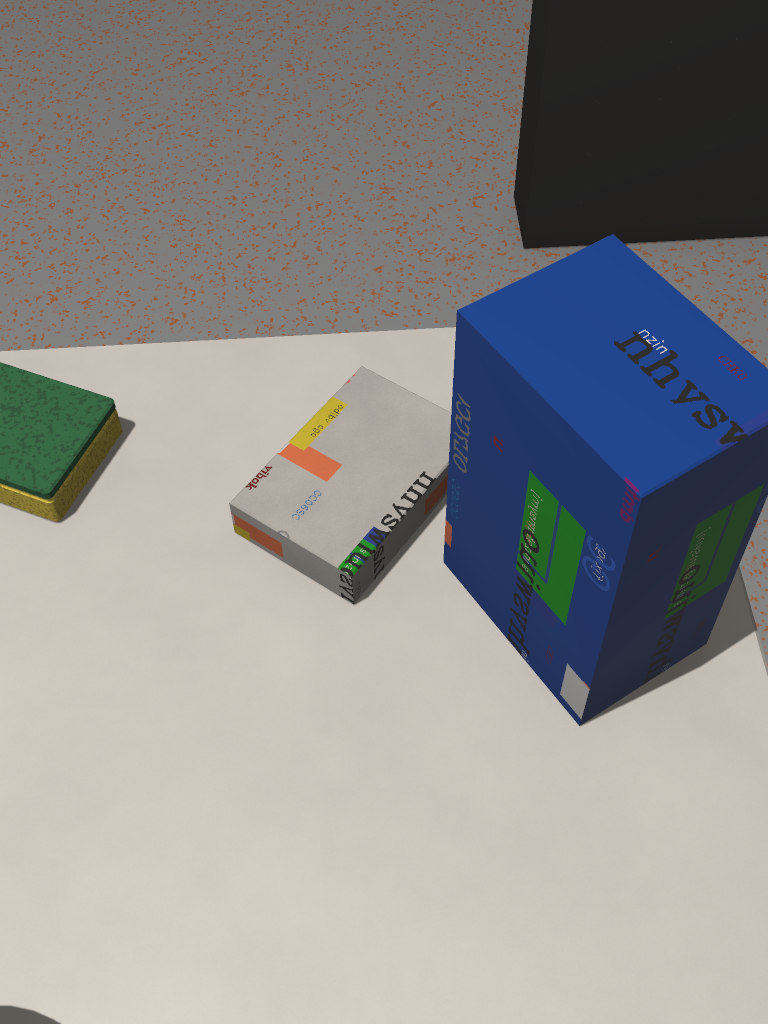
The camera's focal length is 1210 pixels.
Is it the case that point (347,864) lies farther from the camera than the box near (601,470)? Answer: Yep.
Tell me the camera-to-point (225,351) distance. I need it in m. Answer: Roughly 0.613 m.
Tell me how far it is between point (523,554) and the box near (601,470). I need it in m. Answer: Roughly 0.087 m.
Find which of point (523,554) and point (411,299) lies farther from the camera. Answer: Point (411,299).
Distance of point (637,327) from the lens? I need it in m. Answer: Roughly 0.405 m.
